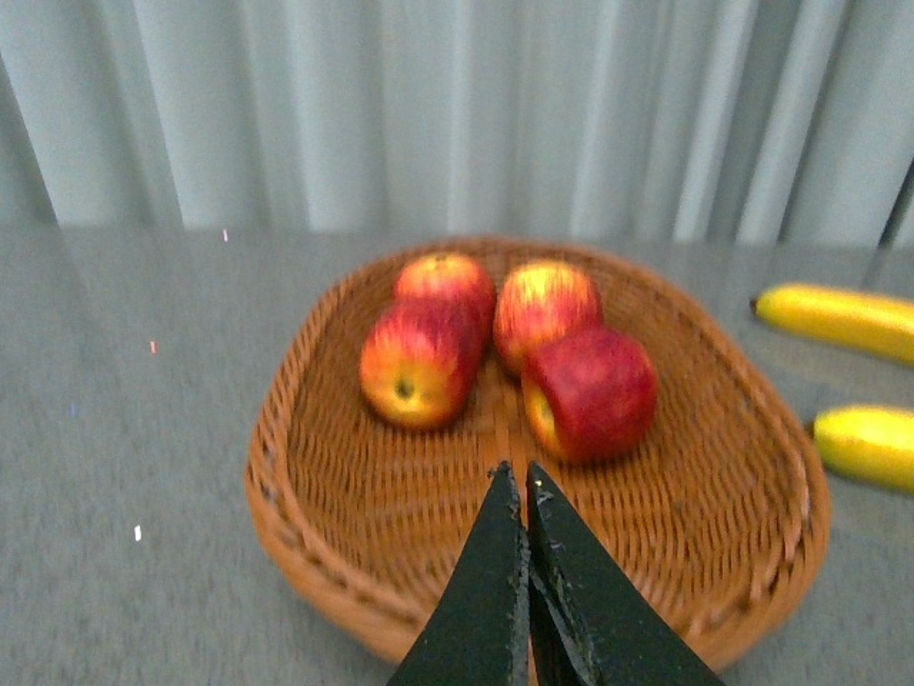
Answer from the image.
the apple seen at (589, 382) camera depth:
276 millimeters.
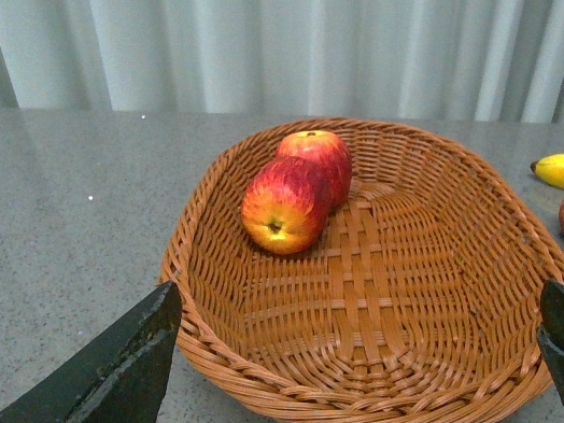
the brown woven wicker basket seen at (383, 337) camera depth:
272 millimeters.
